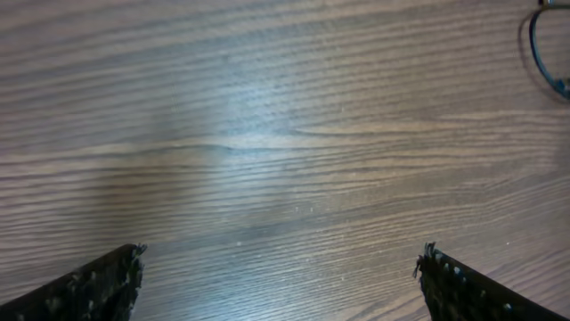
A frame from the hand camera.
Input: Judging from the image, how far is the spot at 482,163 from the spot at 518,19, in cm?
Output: 16.0 cm
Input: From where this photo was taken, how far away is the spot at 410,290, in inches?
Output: 10.8 in
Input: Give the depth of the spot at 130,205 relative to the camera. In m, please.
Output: 0.203 m
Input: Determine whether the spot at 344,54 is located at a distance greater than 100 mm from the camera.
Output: yes
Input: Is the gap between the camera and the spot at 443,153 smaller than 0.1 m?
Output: no
